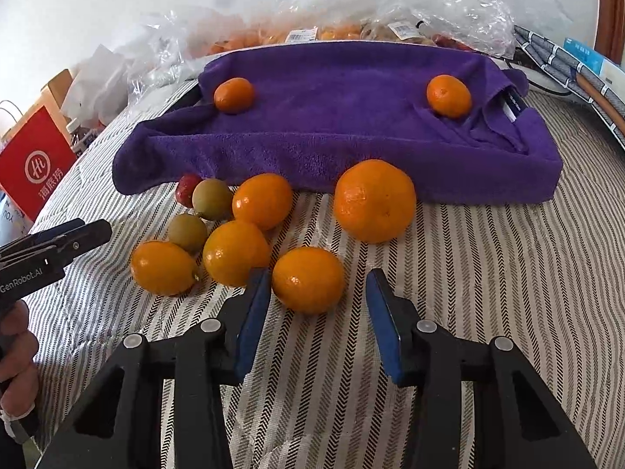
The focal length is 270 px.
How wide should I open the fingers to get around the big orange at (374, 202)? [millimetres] 42
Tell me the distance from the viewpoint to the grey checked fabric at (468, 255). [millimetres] 129
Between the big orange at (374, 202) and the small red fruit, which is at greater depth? small red fruit
